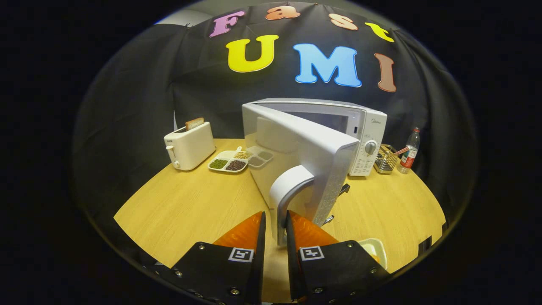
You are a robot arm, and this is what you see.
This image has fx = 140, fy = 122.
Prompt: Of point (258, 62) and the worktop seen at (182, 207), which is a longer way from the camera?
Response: I'd go with point (258, 62).

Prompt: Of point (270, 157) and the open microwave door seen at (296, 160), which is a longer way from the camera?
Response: I'd go with point (270, 157).

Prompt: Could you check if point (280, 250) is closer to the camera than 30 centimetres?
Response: yes

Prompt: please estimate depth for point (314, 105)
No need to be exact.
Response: 31 centimetres from the camera.

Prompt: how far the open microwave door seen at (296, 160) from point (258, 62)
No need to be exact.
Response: It's about 75 centimetres.

